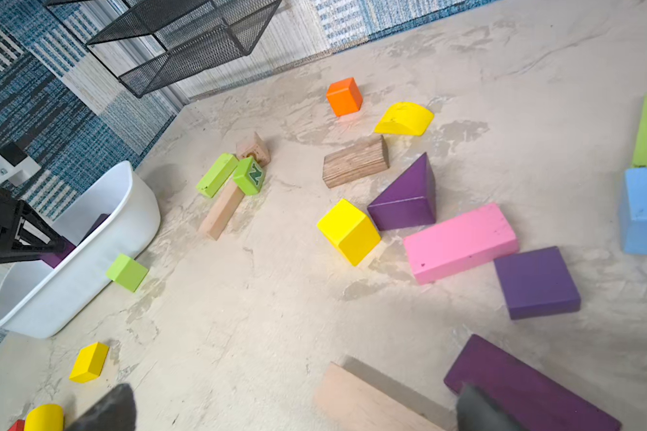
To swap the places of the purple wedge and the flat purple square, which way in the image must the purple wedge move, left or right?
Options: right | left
right
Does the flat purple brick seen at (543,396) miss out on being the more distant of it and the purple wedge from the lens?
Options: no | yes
yes
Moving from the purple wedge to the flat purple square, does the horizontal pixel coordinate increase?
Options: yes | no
yes
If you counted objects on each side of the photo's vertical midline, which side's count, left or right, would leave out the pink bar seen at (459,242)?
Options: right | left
left
